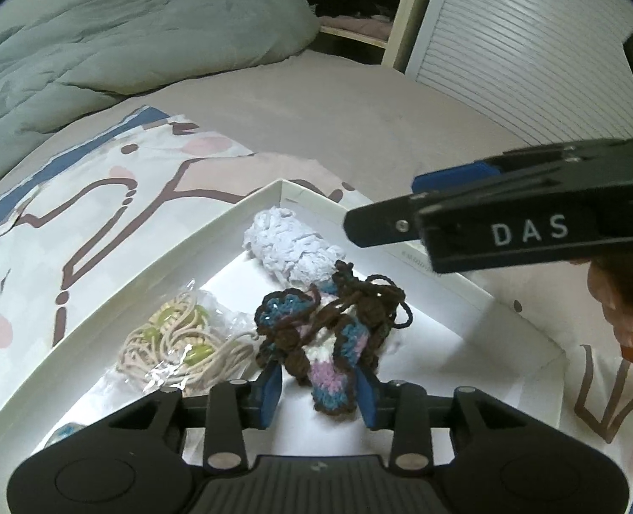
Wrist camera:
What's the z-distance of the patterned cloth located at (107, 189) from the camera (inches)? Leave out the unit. 11.4
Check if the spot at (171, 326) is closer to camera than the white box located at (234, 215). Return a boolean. True
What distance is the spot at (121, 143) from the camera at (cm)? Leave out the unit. 33.7
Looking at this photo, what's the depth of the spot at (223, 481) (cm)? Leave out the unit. 5.0
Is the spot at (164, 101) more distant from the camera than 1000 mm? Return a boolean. False
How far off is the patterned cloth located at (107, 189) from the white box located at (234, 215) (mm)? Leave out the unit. 181
